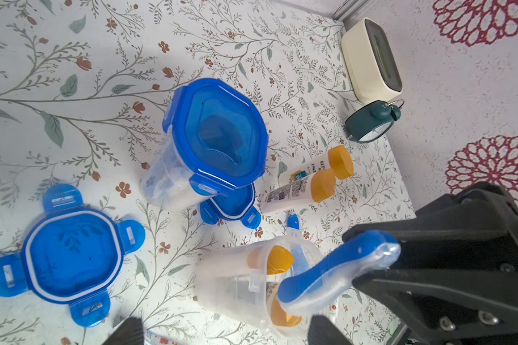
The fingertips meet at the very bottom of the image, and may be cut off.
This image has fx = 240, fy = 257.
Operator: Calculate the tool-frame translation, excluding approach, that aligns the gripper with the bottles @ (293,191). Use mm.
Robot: right by 82, down by 58
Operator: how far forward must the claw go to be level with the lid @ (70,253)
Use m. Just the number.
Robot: 0.123
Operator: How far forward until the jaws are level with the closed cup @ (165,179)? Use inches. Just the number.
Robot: 5.6
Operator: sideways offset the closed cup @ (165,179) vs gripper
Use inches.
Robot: left by 2.4
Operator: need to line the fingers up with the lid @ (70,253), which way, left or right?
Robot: left
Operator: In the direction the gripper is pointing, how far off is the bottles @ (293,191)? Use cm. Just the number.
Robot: 22.8
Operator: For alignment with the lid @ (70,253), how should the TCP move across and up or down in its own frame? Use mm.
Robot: left by 157, down by 69
